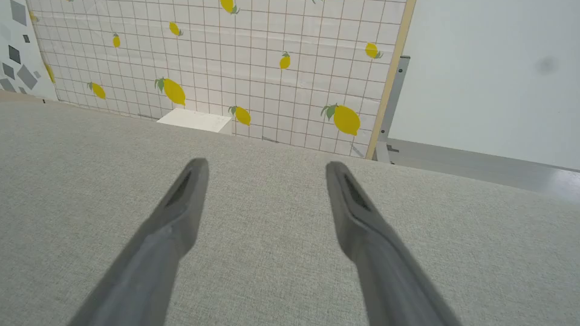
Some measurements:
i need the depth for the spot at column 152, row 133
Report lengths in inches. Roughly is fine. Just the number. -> 17
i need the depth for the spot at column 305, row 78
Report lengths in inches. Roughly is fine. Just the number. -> 34
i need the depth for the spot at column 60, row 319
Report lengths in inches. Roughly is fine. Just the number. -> 8
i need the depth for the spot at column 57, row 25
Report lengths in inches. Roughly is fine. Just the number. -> 36
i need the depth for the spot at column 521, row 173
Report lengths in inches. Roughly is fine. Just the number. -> 42
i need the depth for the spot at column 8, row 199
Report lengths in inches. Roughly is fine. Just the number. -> 11
